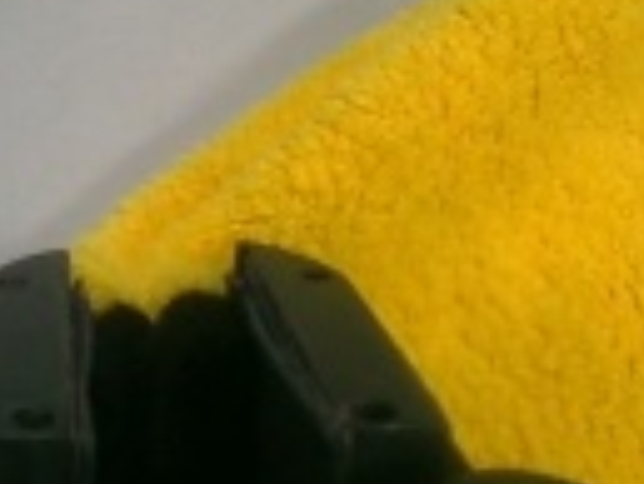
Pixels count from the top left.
Tell me the distance from the viewpoint to point (192,227). Report lengths in centimetres. Tell me briefly. 10.1 cm or so.
Estimate how far from the lens point (576,366) is. Report lengths in centimetres. Answer in a sentence. The camera is 11.0 cm from point (576,366).
Out of point (162,381) and point (227,152), which is closer in? Tell me briefly. Looks like point (162,381).
ok so point (626,406) and point (267,22), which one is further away from the camera in this shot
Answer in a sentence. Point (267,22) lies farther out.
Determine whether point (172,251) is positioned at a distance of less than 20 cm from the camera. Yes
